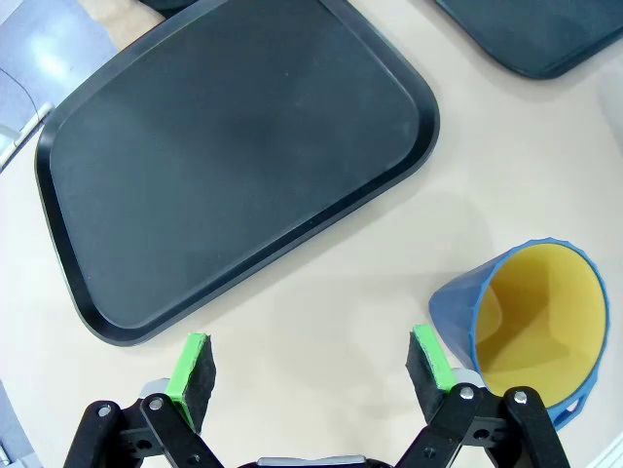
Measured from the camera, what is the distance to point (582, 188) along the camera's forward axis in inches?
9.41

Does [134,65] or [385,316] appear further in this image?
[134,65]

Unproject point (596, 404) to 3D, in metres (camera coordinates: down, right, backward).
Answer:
(0.148, 0.256, -0.216)

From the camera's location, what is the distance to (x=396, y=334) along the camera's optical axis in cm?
24.2

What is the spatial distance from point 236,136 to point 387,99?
12.5 centimetres

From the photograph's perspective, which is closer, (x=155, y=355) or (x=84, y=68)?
(x=155, y=355)

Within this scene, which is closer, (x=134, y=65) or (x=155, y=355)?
(x=155, y=355)

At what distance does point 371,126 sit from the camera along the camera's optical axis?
0.854 ft

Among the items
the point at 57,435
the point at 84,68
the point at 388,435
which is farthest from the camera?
the point at 84,68

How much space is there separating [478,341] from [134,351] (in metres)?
0.273

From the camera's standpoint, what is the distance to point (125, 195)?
274 millimetres

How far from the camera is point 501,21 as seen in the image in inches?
10.35

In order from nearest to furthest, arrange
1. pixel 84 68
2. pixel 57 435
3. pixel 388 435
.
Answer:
pixel 388 435
pixel 57 435
pixel 84 68

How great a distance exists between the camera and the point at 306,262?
255 millimetres

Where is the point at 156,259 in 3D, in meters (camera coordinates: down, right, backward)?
(0.016, -0.124, -0.264)

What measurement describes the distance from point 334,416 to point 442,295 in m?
0.120

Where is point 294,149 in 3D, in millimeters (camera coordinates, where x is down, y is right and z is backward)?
(-68, -13, -264)

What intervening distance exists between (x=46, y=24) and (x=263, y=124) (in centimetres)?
232.8

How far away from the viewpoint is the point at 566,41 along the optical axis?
25.4 centimetres

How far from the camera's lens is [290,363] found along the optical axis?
247 millimetres

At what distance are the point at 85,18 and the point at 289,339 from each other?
6.949ft

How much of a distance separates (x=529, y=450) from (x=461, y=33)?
1.073ft

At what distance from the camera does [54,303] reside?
273mm
